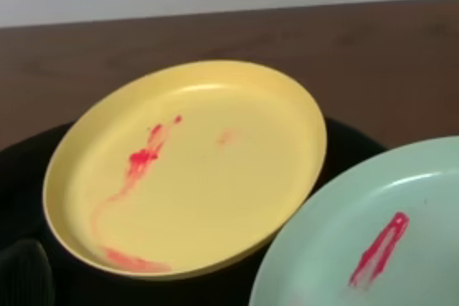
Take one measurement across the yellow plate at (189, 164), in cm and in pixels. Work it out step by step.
True span ≈ 18.0 cm
Edge pixels: (45, 211), (326, 130)
Span in the image = √((326 − 45)² + (211 − 130)²) = 292 px
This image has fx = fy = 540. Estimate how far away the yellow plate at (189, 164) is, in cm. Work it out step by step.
Depth = focal length × true span ÷ span in the image = 540 × 18.0 ÷ 292 = 33.3 cm
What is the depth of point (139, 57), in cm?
54.2
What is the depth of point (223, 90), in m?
0.417
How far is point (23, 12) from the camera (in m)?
0.626
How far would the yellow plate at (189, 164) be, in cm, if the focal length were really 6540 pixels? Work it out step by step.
Depth = focal length × true span ÷ span in the image = 6540 × 18.0 ÷ 292 = 403.2 cm
